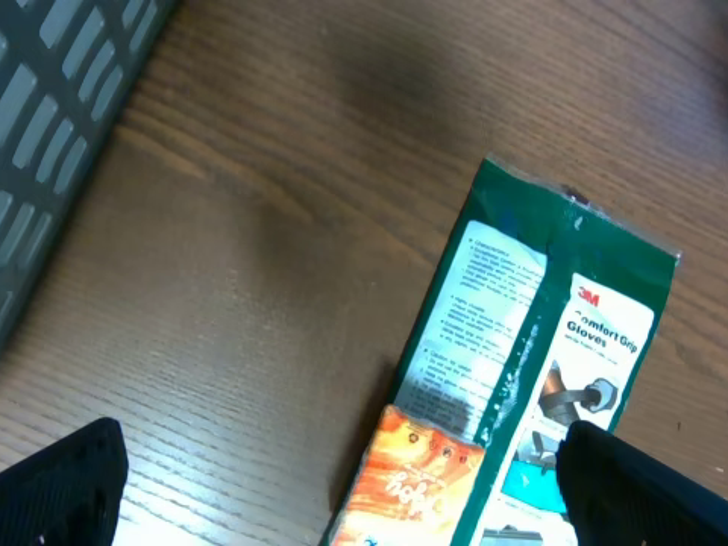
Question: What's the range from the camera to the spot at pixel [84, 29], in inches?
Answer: 6.5 inches.

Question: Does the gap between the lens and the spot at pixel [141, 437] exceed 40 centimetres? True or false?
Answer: False.

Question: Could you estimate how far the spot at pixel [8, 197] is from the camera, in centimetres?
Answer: 16.4 centimetres.

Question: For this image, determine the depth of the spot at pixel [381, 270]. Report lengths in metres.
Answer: 0.283 metres.

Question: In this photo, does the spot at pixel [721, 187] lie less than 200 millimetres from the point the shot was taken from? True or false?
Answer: False.

